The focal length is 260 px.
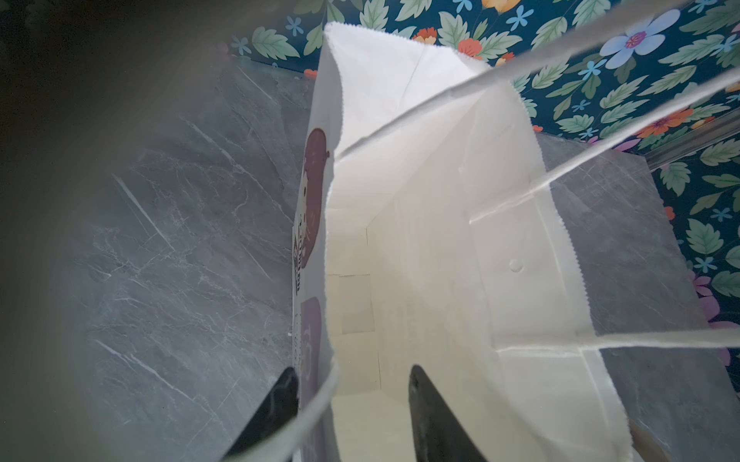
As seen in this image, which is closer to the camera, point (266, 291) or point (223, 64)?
point (266, 291)

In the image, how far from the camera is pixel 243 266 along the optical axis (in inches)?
13.41

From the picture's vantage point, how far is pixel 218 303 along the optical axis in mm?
321

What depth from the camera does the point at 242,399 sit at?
298mm

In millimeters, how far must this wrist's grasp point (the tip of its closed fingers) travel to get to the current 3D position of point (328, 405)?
13

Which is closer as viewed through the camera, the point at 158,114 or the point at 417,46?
the point at 417,46

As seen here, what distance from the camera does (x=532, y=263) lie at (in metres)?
0.147

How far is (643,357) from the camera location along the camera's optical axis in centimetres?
44.7

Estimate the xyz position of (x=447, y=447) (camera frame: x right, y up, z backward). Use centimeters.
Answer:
(2.2, -4.7, -6.0)

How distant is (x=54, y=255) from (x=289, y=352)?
29.2 cm

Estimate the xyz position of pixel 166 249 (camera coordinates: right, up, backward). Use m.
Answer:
(-0.239, -0.018, -0.326)

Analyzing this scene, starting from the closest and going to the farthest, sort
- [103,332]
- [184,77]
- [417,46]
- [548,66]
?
1. [417,46]
2. [103,332]
3. [184,77]
4. [548,66]

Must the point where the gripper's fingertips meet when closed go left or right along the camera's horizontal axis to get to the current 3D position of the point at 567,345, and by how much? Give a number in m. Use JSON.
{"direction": "right", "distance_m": 0.106}

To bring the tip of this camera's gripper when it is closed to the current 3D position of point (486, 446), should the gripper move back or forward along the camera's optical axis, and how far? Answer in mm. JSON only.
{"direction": "forward", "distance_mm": 72}

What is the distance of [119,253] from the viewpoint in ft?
1.027

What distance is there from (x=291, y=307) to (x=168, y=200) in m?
0.212

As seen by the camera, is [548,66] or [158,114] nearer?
[158,114]

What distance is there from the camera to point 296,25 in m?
0.414

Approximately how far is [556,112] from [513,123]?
54.3 cm

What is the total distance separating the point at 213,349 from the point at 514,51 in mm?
621

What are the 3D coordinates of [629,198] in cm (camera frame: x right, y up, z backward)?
(60.5, 7.4, -56.7)

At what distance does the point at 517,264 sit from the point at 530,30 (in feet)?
1.460

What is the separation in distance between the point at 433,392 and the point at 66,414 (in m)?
0.387

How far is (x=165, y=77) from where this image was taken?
15.76 inches

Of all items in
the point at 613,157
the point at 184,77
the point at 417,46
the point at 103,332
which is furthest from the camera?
the point at 613,157

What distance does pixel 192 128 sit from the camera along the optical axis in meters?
0.384

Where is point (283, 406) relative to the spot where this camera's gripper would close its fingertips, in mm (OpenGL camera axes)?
(-20, 4, 19)
